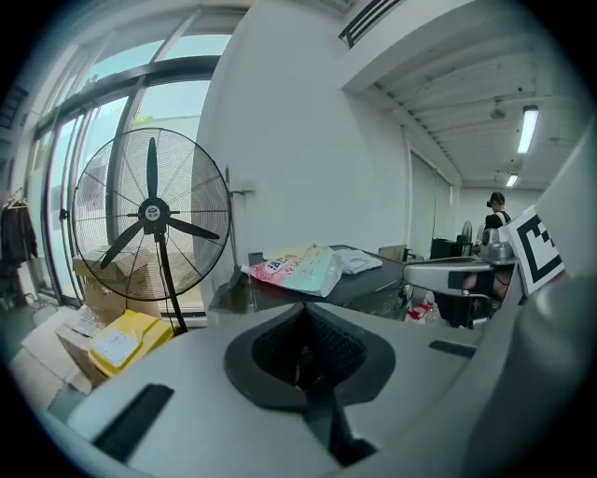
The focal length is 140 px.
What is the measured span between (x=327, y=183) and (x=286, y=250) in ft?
2.37

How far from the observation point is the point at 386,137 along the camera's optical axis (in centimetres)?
130.3

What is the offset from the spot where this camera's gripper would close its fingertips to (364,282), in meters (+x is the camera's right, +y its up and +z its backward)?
(0.182, -0.081, -0.275)

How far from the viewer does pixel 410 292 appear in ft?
1.35

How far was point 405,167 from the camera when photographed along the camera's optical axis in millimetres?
1517

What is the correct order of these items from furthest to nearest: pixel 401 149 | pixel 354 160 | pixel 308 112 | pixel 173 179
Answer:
pixel 401 149 > pixel 354 160 > pixel 308 112 > pixel 173 179

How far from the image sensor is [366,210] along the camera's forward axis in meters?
1.27

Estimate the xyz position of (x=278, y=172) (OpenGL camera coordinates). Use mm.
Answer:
(-145, 441, -905)

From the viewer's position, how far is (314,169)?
100.5 centimetres

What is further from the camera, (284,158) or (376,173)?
(376,173)

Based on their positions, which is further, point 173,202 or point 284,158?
point 284,158

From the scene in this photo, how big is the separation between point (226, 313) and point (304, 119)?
143.8 centimetres

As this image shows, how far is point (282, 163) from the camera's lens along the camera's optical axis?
904 millimetres

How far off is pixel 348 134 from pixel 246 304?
1568mm

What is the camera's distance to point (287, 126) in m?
0.87

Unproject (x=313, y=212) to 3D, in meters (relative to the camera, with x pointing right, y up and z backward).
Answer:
(0.107, 0.186, -1.052)

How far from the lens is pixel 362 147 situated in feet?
3.82

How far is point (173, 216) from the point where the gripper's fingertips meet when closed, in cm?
75.1

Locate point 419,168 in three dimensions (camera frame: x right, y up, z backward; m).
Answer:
(2.133, 1.225, -1.924)

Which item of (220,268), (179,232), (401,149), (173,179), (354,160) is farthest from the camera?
(401,149)

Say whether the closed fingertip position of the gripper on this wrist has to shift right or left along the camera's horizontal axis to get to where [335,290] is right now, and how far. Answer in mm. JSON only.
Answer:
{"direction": "right", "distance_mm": 84}

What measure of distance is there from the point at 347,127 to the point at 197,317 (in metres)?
2.25

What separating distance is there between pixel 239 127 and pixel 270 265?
0.93m

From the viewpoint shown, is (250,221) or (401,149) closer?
(250,221)

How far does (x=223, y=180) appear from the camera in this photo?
0.67m

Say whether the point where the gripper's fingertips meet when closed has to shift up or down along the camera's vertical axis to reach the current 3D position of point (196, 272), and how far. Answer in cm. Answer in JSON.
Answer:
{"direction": "down", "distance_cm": 12.3}

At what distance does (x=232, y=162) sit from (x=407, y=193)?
6.635 feet
